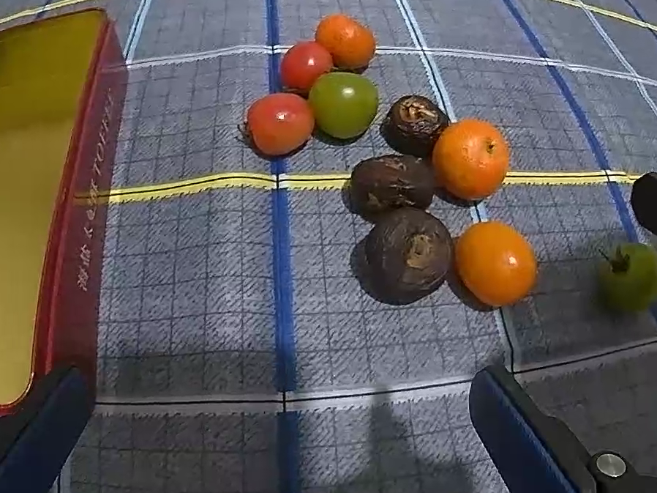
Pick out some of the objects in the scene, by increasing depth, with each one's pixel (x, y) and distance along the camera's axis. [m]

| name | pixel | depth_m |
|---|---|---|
| dark brown dried fruit | [408, 252] | 0.179 |
| dark brown dried fruit | [377, 185] | 0.196 |
| red tomato | [278, 124] | 0.219 |
| green tomato | [344, 105] | 0.220 |
| dark brown dried fruit | [413, 125] | 0.224 |
| red tomato | [301, 66] | 0.240 |

